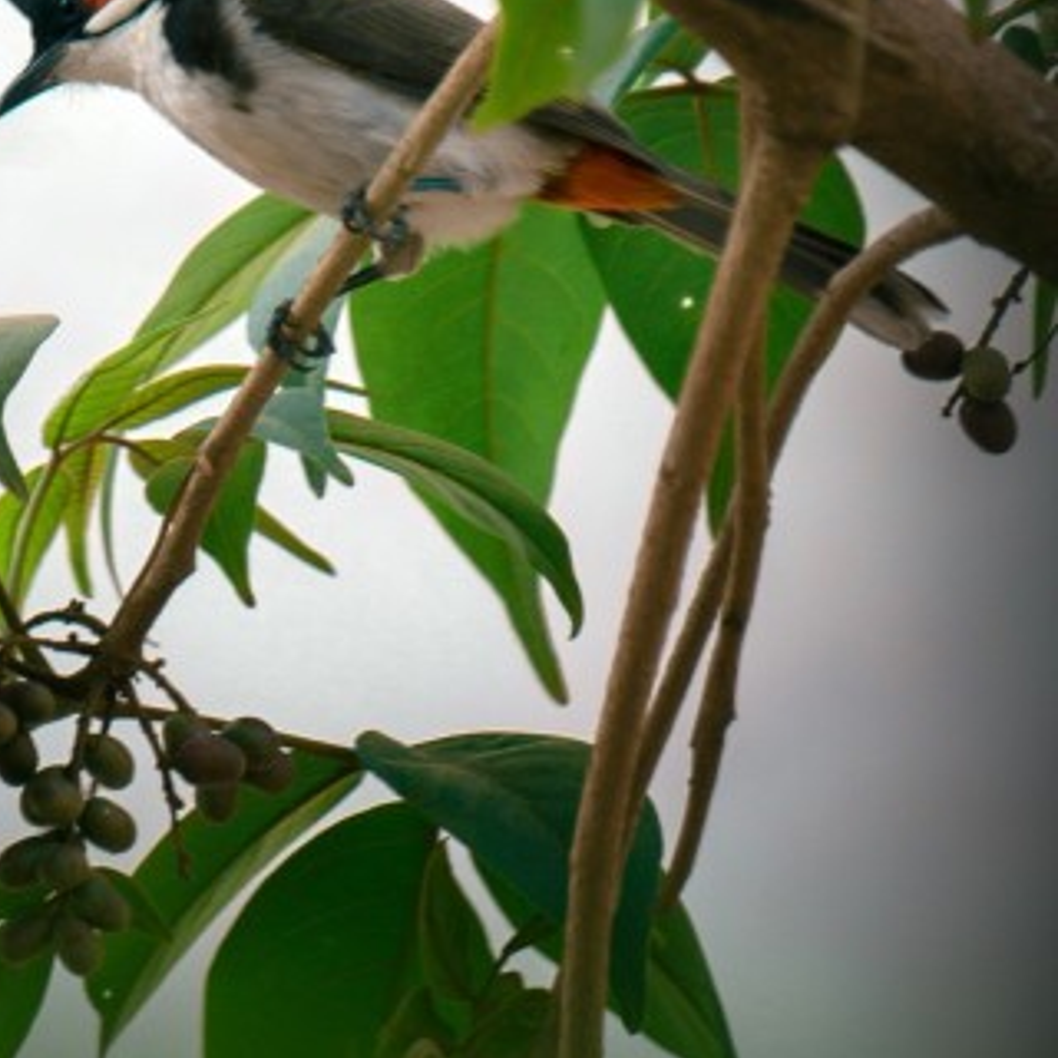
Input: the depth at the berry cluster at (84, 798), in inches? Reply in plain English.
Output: It's 30.5in away.
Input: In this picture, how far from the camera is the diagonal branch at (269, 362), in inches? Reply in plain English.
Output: Roughly 29.6in.
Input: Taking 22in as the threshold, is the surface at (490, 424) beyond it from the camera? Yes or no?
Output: yes
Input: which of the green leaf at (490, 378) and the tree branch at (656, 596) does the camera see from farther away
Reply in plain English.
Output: The green leaf is the more distant one.
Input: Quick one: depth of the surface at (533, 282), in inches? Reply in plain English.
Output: Around 37.3in.
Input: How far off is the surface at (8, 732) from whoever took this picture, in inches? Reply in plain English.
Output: Roughly 29.7in.
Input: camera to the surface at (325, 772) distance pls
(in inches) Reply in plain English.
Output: Somewhere near 32.1in.
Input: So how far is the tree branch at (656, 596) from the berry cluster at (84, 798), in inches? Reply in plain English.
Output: roughly 4.9in
